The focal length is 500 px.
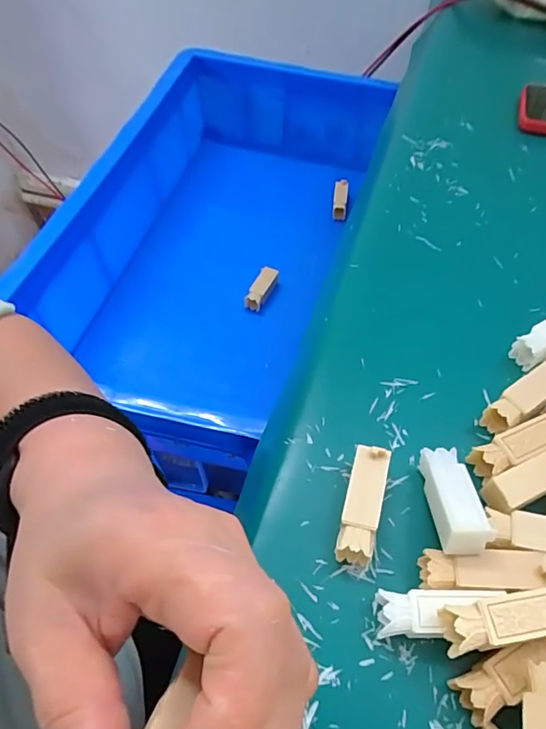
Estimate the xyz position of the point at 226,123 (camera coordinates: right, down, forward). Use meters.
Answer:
(-0.068, -0.383, 0.877)

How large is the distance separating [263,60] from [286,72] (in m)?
0.035

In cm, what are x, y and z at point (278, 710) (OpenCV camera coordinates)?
(0.1, 7.9, 10.4)

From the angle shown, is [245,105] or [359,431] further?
[245,105]

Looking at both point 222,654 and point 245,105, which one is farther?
point 245,105

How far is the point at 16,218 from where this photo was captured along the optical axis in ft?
4.742

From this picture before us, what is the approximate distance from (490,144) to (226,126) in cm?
51.0

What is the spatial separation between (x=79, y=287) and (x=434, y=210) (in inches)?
15.51

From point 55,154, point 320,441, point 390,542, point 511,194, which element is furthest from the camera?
point 55,154

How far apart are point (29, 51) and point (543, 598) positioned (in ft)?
4.512

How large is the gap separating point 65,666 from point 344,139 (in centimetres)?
86.1

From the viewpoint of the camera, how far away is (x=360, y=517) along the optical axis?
246mm

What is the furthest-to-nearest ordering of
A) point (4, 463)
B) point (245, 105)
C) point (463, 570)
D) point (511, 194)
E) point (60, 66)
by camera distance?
point (60, 66) → point (245, 105) → point (511, 194) → point (463, 570) → point (4, 463)

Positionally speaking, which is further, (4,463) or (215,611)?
(4,463)

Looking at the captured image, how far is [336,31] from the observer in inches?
24.21

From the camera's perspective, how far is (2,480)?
19.9 centimetres

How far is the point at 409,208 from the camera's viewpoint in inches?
17.08

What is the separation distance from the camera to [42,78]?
1.217 metres

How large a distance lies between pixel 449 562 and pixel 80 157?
1.371 meters

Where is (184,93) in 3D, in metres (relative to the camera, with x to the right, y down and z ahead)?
(-0.129, -0.407, 0.841)

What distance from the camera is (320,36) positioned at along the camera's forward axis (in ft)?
2.096

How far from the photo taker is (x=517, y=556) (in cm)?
22.9

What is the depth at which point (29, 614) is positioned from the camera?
5.14 inches
